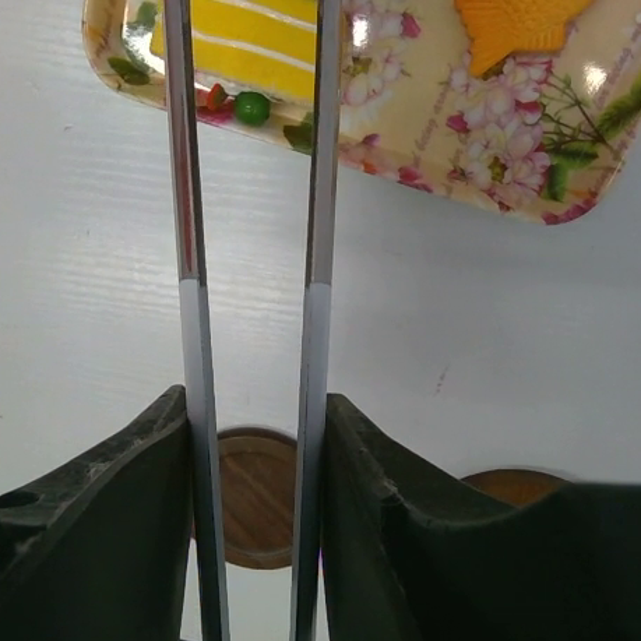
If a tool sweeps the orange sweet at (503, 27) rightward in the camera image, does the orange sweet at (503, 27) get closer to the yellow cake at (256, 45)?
No
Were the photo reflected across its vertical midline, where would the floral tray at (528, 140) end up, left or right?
Left
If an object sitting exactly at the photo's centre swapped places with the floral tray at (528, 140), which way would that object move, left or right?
Right
